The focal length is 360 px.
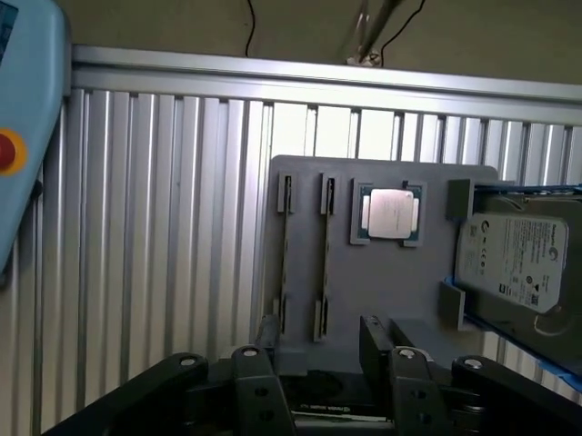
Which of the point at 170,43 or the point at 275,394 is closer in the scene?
the point at 275,394

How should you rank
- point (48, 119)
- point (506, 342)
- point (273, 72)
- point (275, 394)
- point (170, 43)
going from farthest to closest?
point (170, 43), point (506, 342), point (273, 72), point (48, 119), point (275, 394)

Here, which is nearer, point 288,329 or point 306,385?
point 306,385

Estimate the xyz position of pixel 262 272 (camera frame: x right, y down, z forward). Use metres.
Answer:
(-0.026, 0.047, 0.331)

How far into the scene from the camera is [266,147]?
1.067 feet

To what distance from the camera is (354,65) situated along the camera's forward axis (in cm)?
32.0

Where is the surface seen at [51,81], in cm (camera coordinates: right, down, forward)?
(-18.3, -10.8, 27.1)

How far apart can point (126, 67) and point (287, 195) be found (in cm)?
18.5

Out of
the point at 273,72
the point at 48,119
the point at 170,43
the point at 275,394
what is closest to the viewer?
the point at 275,394

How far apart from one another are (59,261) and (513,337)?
0.375m

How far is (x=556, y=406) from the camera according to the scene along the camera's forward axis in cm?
7.9

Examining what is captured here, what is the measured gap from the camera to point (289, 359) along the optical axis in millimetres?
316

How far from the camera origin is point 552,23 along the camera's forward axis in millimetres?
1141

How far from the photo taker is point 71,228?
0.323 meters

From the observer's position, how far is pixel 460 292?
29.3 centimetres

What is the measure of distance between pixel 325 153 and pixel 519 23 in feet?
3.995

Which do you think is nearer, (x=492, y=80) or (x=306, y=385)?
(x=306, y=385)

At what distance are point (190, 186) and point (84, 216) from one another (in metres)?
0.101

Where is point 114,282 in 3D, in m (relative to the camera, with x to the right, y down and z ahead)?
(-0.161, 0.055, 0.326)

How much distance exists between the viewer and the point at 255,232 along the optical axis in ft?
1.079

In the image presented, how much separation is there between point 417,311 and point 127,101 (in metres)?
0.324

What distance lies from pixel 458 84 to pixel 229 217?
0.242 meters

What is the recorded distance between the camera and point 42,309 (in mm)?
328
